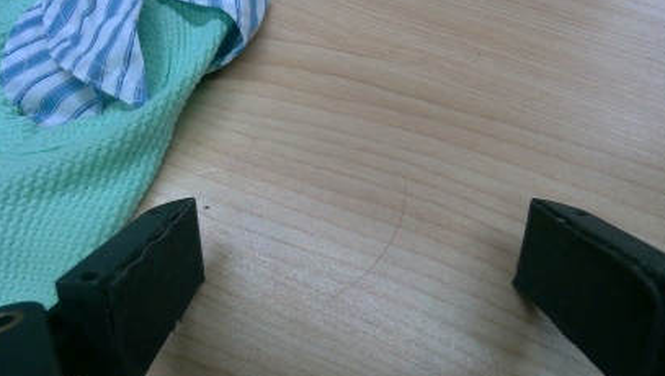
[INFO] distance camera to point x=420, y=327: 9.1 cm
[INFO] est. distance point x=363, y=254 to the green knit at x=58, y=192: 9.0 cm
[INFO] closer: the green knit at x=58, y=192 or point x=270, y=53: the green knit at x=58, y=192
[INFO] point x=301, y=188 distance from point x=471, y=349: 6.4 cm
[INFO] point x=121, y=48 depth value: 11.2 cm
